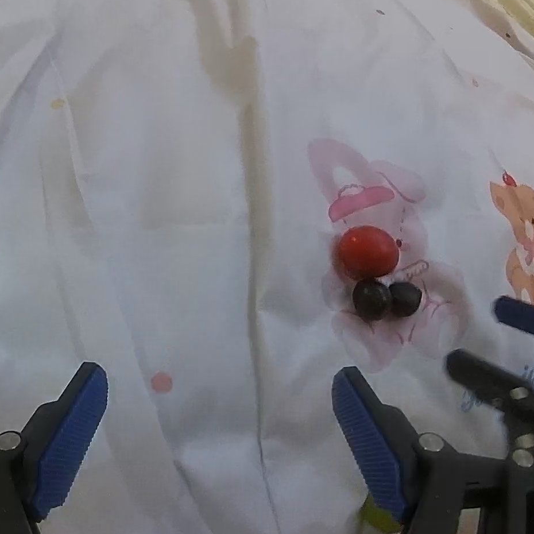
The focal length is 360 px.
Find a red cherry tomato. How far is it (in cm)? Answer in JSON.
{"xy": [367, 252], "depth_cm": 19.5}
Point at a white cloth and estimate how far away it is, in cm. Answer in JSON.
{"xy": [135, 114], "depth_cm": 20.2}
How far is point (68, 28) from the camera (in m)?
0.218
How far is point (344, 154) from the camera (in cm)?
22.7
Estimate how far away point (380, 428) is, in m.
0.079
